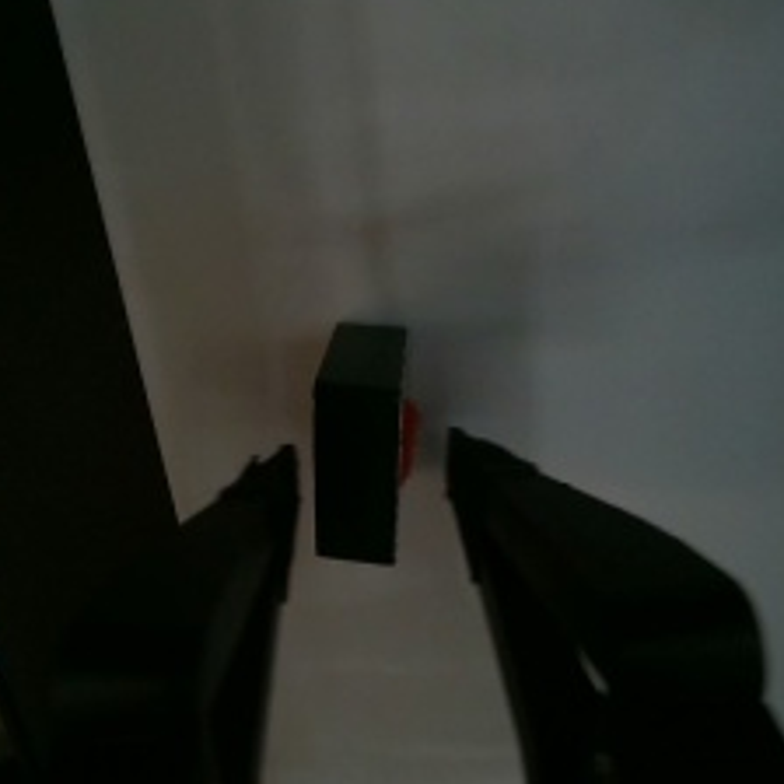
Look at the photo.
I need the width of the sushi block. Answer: 0.021 m
